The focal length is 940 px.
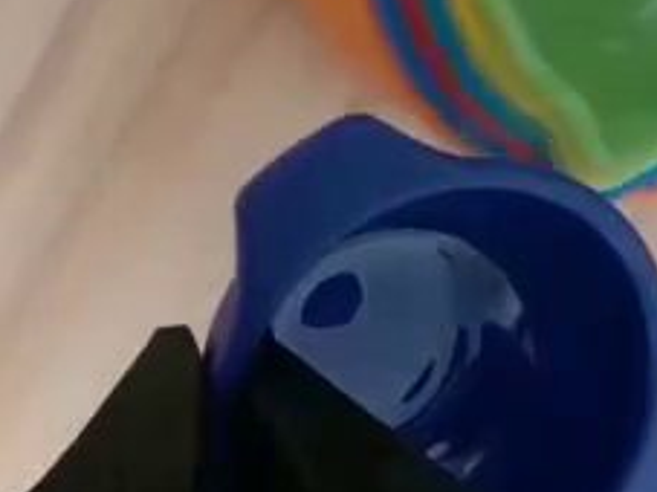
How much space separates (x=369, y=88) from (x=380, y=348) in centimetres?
7.7

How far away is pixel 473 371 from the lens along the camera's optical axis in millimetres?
130

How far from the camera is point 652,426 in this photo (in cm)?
11.5

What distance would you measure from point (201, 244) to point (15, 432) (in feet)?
0.18

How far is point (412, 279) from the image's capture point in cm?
12.5

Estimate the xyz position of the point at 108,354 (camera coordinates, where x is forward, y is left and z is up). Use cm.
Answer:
(19.0, 4.5, -2.2)

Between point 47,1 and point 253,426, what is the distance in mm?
108

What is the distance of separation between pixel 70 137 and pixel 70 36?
1.9 cm

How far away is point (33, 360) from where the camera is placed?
0.18 meters

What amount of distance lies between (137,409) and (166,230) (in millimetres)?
107

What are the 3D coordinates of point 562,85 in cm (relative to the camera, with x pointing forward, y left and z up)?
(13.2, -3.0, 2.1)

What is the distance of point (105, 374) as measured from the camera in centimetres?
19.2

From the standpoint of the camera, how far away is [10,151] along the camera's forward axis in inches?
6.71

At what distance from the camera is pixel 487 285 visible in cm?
12.7

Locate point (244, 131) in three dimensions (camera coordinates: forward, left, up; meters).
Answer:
(0.185, 0.017, 0.022)

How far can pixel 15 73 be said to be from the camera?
0.17 meters

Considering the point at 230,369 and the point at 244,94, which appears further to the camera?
the point at 244,94

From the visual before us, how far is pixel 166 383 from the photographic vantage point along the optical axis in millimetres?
88

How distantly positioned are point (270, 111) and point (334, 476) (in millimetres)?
121
